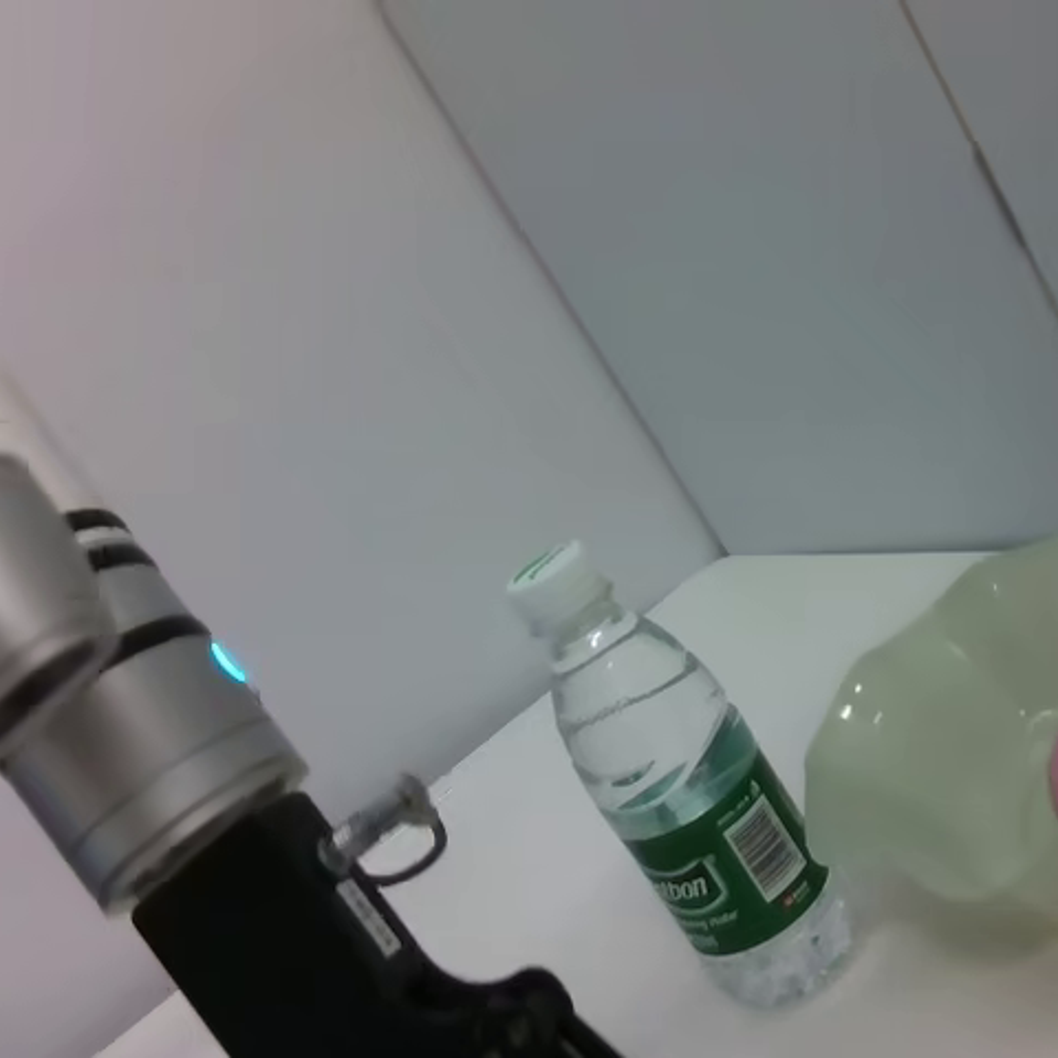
distance from camera to the fruit plate at <948, 752>? Round it.

It's about 53 cm away.

Hey, how wide's the bottle at <684, 794>? Round it.

Roughly 6 cm.

What's the depth of the bottle at <684, 794> in this frame? Round it.

About 45 cm from the camera.

